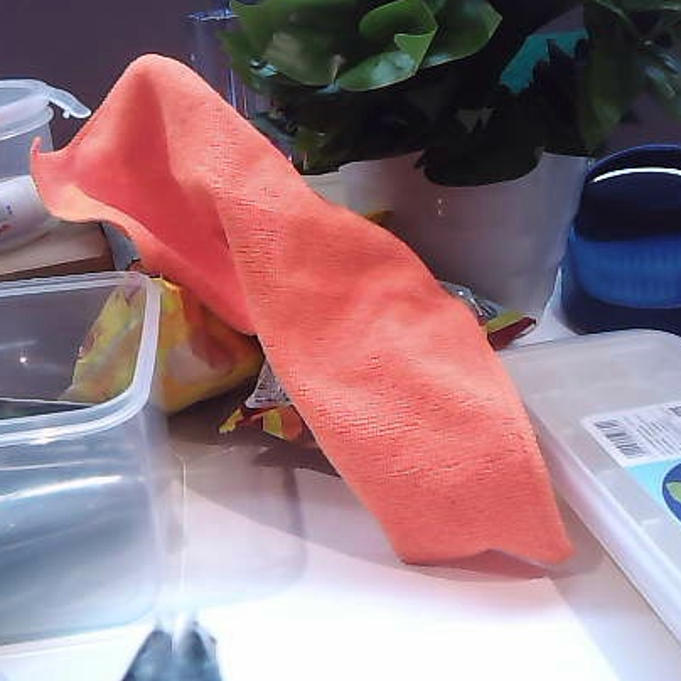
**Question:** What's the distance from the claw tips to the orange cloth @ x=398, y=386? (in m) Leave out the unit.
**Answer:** 0.217

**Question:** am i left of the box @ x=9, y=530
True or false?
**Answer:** False.

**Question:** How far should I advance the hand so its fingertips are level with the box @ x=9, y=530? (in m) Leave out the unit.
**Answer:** 0.148

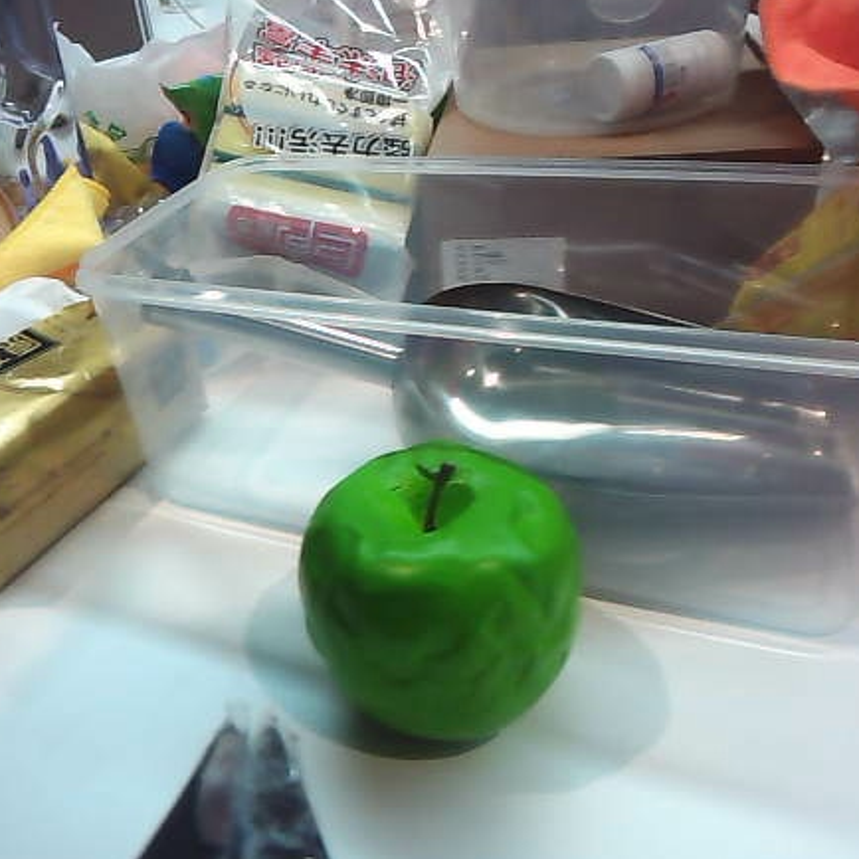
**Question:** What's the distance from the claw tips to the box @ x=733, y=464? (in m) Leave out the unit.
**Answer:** 0.191

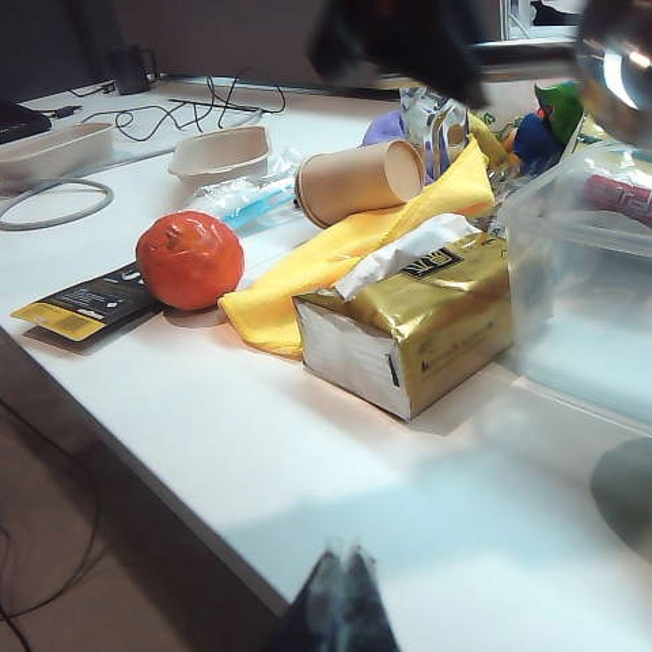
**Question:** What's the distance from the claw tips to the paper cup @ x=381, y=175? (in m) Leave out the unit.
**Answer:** 0.433

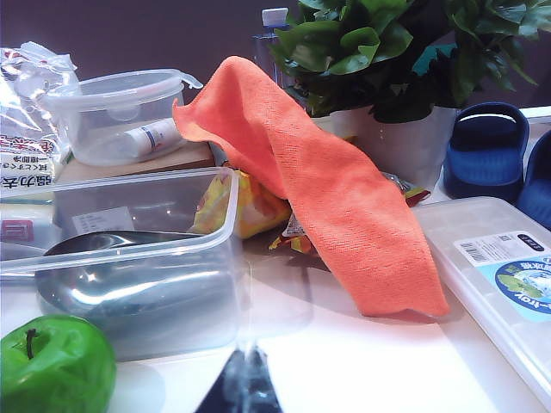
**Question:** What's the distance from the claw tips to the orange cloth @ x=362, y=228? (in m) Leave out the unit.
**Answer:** 0.216

